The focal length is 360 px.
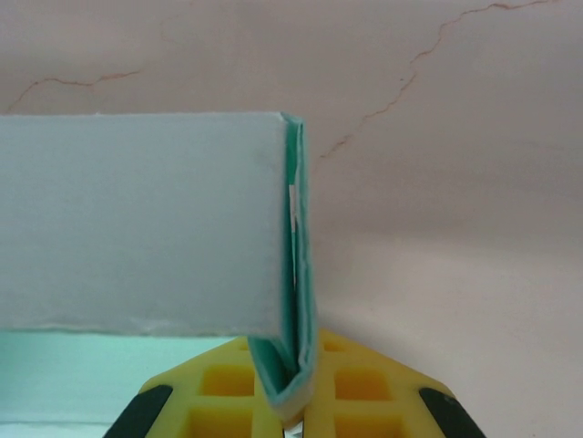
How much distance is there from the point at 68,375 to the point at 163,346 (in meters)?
0.042

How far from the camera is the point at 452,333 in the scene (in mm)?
162

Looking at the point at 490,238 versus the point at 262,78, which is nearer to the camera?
the point at 490,238

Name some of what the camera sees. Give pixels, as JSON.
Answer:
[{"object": "paper box", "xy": [137, 219]}]

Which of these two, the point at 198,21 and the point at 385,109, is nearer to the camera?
the point at 385,109

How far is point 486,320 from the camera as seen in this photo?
0.524 feet

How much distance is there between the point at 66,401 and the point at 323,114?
17.2 centimetres

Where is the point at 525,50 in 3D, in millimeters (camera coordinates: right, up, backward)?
(109, 78, -164)

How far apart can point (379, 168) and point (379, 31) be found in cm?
6.9

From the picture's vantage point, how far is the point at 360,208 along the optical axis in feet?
0.569

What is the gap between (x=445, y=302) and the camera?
6.44 inches

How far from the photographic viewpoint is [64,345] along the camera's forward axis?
143 mm

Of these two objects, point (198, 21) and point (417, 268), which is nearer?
point (417, 268)

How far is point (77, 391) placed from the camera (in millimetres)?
146

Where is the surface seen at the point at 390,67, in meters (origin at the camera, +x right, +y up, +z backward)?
(0.049, 0.074, -0.175)

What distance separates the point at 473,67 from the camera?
168mm

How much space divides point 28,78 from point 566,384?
1.064 ft

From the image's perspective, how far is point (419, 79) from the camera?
0.172 meters
